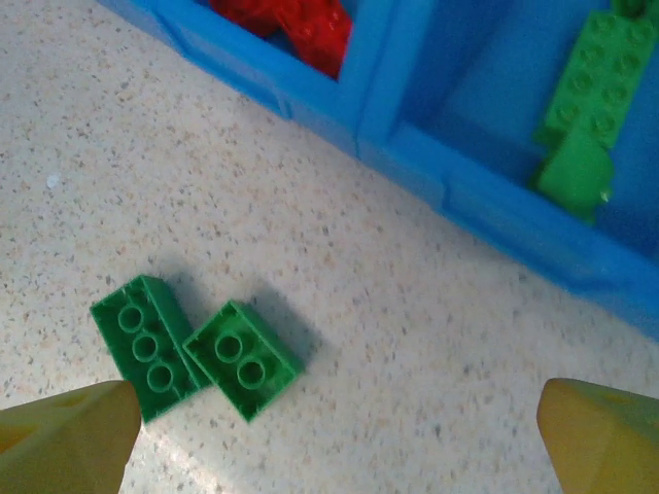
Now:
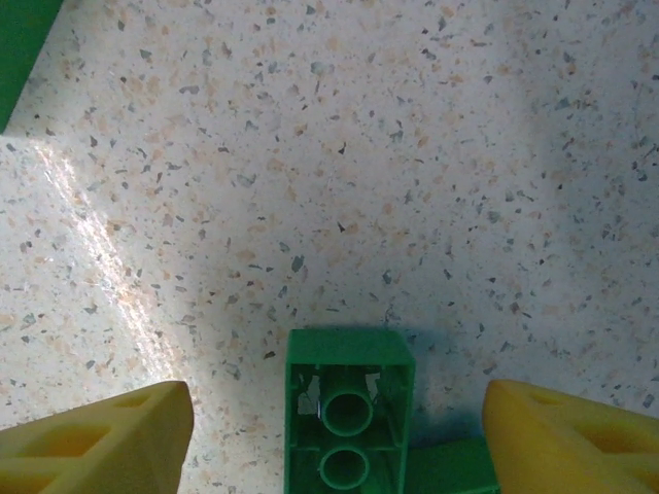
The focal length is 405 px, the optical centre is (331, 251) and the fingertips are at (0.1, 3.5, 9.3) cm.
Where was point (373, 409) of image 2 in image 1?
[143, 313]
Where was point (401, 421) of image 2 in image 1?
[160, 317]
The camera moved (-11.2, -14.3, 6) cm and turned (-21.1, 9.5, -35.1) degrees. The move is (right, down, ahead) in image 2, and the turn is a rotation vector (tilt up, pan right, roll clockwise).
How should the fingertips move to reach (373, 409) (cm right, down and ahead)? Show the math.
Match in image 1: (143, 313)
Lens distortion: small
With the camera's turn undone = (143, 313) rotated by (21.1, -9.5, 35.1) degrees = (88, 4)
Disparity in y = 4 - 409 = -405 px
Pixels from centre = 4 - 251 = -247 px
Depth = (focal length · move down - pixels from centre · move ahead) / disparity = (405 · (-14.3) - (-247) · 6) / (-405) = (-5791.5 - (-1482)) / (-405) = -4309.5 / (-405) = 10.6 cm
Right of the camera = (x - centre x) · depth / focal length = (373 - 331) · 10.6 / 405 = 1.1 cm
Down from the camera = (y - centre y) · depth / focal length = (409 - 251) · 10.6 / 405 = 4.1 cm
Offset = (right, down, depth) - fingertips = (1.1, 4.1, 10.6) - (0.1, 3.5, 9.3) = (1.0, 0.6, 1.3) cm
Between the fingers? maybe
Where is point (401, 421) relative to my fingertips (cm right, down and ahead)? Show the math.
Match in image 1: (160, 317)
Lens distortion: small
With the camera's turn undone = (160, 317) rotated by (21.1, -9.5, 35.1) degrees = (105, 22)
Disparity in y = 22 - 421 = -399 px
Pixels from centre = 22 - 251 = -229 px
Depth = (focal length · move down - pixels from centre · move ahead) / disparity = (405 · (-14.3) - (-229) · 6) / (-399) = (-5791.5 - (-1374)) / (-399) = -4417.5 / (-399) = 11.1 cm
Right of the camera = (x - centre x) · depth / focal length = (401 - 331) · 11.1 / 405 = 1.9 cm
Down from the camera = (y - centre y) · depth / focal length = (421 - 251) · 11.1 / 405 = 4.7 cm
Offset = (right, down, depth) - fingertips = (1.9, 4.7, 11.1) - (0.1, 3.5, 9.3) = (1.8, 1.2, 1.8) cm
Between the fingers? no
